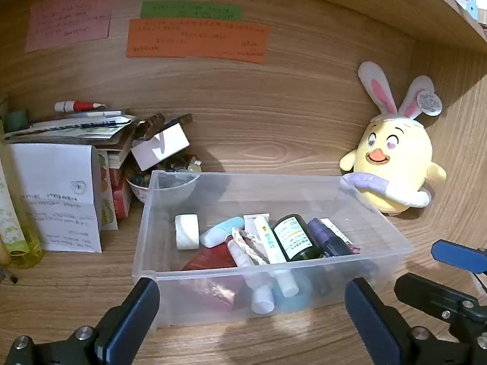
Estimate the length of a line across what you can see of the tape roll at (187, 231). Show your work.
Actual size ≈ 3.8 cm
Edge pixels: (186, 214), (188, 249)
Size in the image = √((188 − 186)² + (249 − 214)²) = 35 px
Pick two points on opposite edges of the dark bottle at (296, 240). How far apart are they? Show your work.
Actual size ≈ 3.5 cm
Edge pixels: (281, 249), (310, 233)
Size in the image = √((310 − 281)² + (249 − 233)²) = 33 px
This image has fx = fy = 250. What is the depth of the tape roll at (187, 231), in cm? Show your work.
Depth = focal length × actual size ÷ size in the image = 250 × 3.8 ÷ 35 = 27.1 cm
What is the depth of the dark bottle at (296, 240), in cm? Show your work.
Depth = focal length × actual size ÷ size in the image = 250 × 3.5 ÷ 33 = 26.5 cm
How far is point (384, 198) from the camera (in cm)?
37.1
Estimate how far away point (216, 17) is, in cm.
28.3
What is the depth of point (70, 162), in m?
0.20
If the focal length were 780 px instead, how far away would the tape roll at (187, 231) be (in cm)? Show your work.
Depth = focal length × actual size ÷ size in the image = 780 × 3.8 ÷ 35 = 84.7 cm
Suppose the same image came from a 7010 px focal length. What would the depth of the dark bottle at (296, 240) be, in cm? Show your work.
Depth = focal length × actual size ÷ size in the image = 7010 × 3.5 ÷ 33 = 743.5 cm
